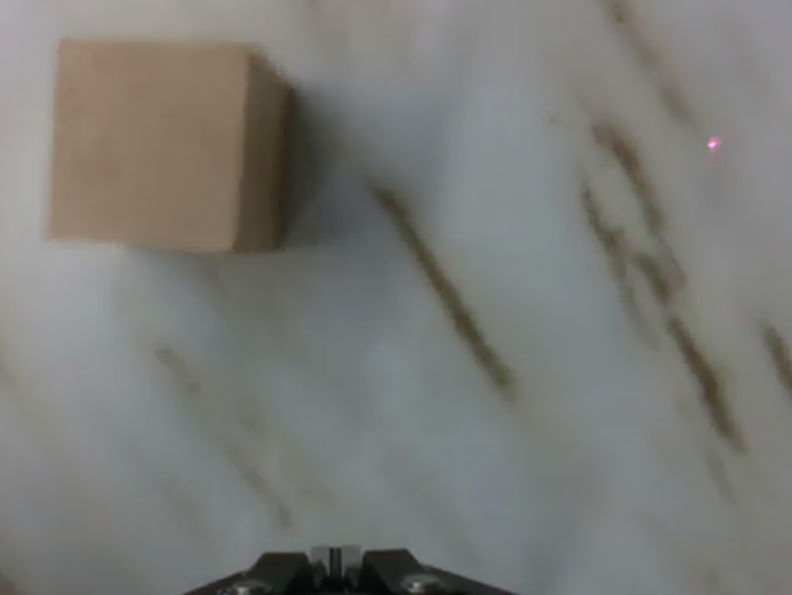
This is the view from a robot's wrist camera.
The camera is 318mm above the tabletop.
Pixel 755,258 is 0mm above the tabletop.
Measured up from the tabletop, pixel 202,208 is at 59mm.
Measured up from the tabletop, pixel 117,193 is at 60mm.
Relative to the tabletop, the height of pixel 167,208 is 59mm.
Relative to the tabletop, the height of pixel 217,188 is 59mm.
